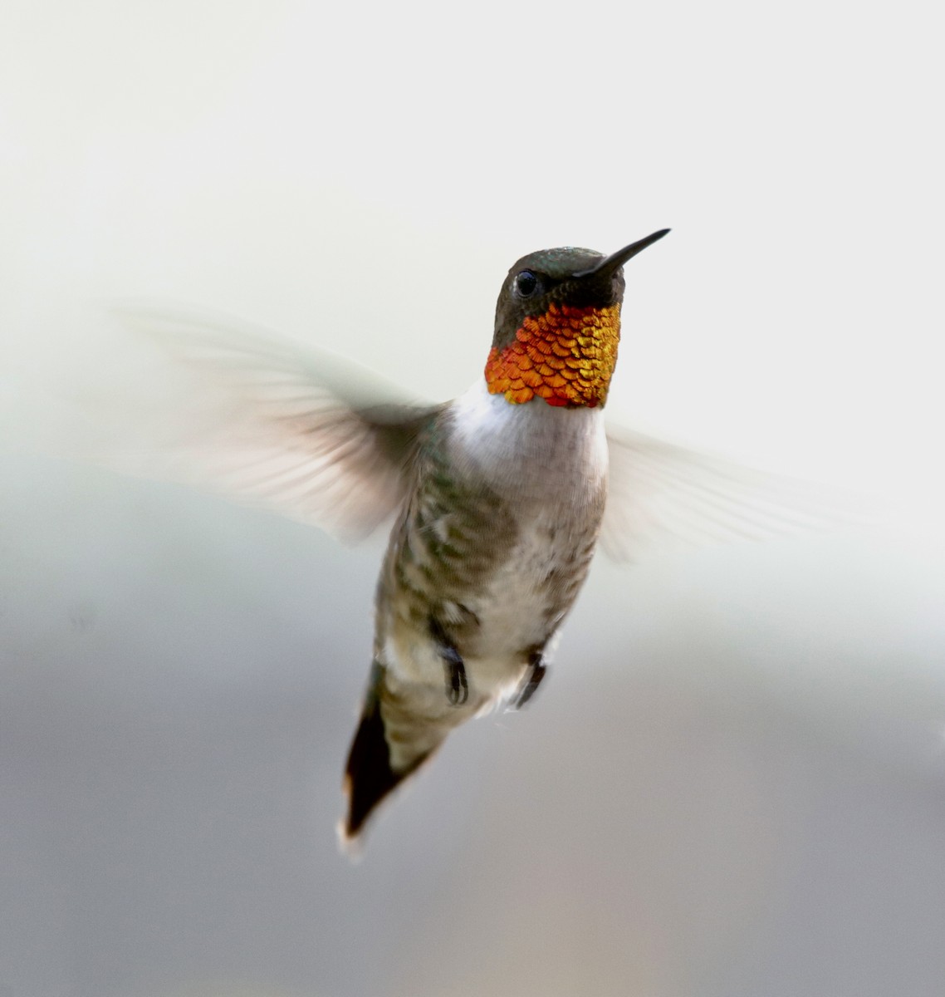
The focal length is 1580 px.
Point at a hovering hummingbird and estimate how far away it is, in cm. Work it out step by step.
Position in the image: (482, 503)
Opposite edges: (343, 817), (662, 233)
Span in pixels = √((662 − 343)² + (817 − 233)²) = 665 px
Physical span ≈ 8.0 cm
Distance from the camera = focal length × physical span / span in pixels = 1580 × 8.0 / 665 = 19.0 cm
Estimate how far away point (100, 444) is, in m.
0.183
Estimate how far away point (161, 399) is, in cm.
18.6
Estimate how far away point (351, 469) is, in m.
0.205
